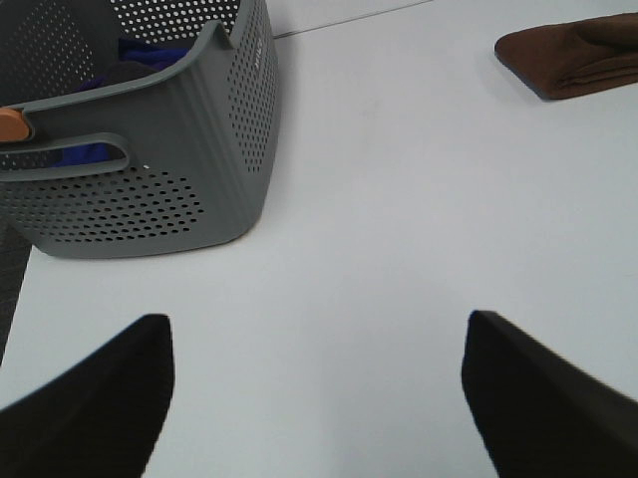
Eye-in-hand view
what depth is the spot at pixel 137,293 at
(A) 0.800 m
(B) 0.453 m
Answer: B
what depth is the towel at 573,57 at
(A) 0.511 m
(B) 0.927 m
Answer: A
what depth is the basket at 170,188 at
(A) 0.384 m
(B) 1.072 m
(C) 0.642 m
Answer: A
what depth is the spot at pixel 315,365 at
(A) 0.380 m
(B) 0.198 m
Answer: A
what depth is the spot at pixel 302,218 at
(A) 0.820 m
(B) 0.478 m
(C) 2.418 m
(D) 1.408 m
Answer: B
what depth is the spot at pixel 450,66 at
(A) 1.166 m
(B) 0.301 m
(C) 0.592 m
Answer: C
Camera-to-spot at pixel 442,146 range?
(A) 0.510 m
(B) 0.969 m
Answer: A
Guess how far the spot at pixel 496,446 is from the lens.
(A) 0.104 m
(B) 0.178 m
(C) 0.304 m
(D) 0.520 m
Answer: A
